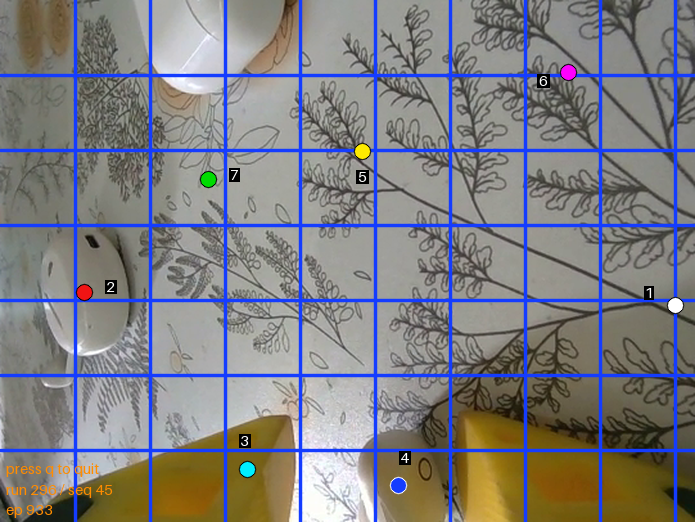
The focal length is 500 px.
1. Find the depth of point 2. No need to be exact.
18 centimetres
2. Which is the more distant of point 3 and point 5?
Point 5
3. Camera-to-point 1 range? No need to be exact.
7 centimetres
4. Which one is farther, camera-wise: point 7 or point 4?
Point 7
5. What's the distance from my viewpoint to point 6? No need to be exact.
7 centimetres
